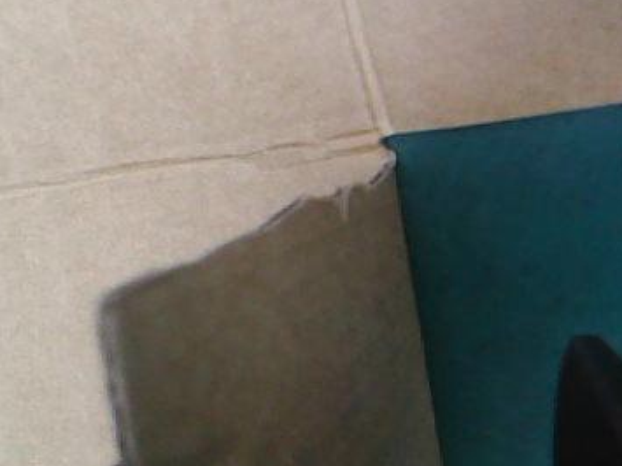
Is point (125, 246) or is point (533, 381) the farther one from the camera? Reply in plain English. Looks like point (125, 246).
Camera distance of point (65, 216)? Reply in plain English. Looks like 18.0 cm.
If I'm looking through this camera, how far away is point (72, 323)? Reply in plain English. About 18.8 cm from the camera.
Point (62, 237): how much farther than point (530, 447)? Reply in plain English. 2.5 cm more distance.
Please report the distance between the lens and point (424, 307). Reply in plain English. Around 15.6 cm.
